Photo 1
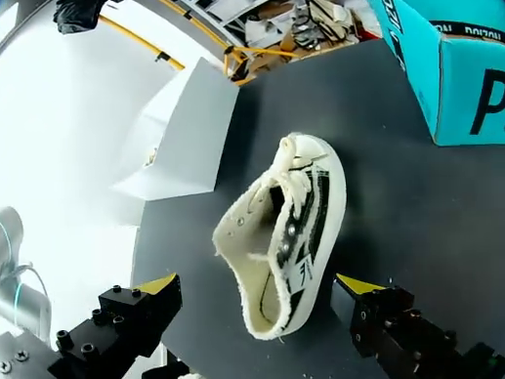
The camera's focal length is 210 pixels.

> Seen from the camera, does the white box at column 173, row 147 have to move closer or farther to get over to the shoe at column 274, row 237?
Closer.
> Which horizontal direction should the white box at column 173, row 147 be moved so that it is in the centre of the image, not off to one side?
Right.
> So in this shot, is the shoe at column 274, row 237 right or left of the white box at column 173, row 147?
Right.
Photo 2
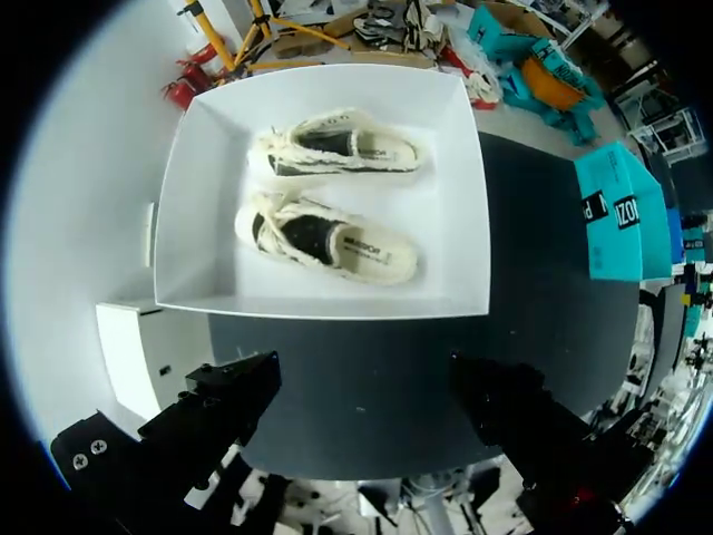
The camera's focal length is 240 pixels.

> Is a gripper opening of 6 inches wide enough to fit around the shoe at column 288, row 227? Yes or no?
Yes.
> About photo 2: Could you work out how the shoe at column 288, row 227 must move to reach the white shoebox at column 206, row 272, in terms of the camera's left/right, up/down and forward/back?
6.1 inches to the left / 2.1 inches down / 1.7 inches forward.
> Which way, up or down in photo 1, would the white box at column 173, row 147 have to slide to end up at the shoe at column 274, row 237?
Down.
